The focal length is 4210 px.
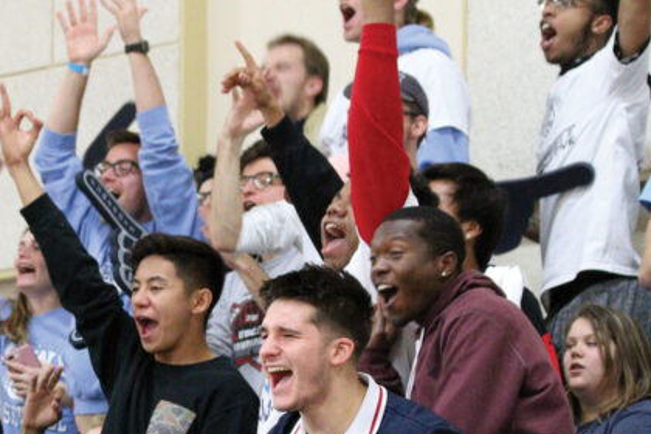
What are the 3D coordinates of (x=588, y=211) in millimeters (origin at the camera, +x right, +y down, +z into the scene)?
(907, -19, 14548)

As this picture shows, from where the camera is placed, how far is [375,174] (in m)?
10.0

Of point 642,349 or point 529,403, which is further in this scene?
point 642,349

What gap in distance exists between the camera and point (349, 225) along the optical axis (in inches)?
428

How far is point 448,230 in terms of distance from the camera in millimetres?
9605

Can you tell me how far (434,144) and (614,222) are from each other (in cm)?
106

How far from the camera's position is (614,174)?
572 inches

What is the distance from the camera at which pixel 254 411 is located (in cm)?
1089

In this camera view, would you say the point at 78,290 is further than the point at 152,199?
No

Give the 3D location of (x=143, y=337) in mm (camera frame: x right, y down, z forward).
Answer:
(-481, 317, 11126)

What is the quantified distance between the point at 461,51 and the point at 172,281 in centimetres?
631

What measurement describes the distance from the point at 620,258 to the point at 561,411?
508cm

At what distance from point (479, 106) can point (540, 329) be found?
4.27m

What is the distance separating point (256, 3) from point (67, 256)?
7482 mm

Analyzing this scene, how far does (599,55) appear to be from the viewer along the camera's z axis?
1477 cm

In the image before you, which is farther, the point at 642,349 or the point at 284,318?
the point at 642,349

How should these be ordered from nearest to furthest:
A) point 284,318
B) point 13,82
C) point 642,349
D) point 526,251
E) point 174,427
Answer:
point 284,318, point 174,427, point 642,349, point 526,251, point 13,82

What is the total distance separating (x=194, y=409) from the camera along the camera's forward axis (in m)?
10.8

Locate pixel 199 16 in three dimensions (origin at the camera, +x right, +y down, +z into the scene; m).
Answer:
(-0.57, -0.90, 18.97)

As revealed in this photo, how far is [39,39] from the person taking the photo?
1974cm

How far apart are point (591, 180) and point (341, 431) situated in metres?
5.85

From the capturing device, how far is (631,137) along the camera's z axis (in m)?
14.6

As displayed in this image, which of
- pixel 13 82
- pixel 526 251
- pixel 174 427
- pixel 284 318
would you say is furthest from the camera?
pixel 13 82
